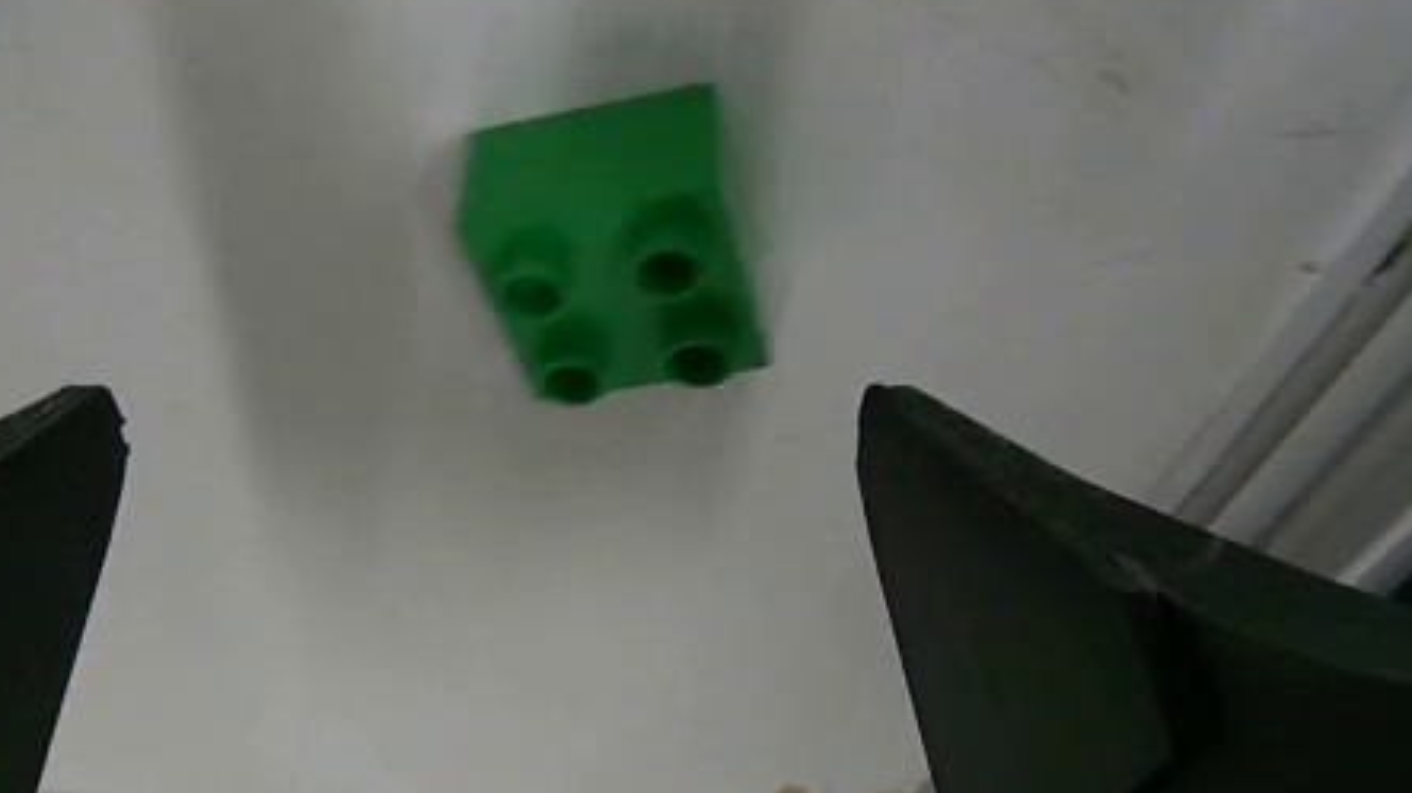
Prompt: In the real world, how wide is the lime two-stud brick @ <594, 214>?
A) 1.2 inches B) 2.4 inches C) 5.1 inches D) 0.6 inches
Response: A)

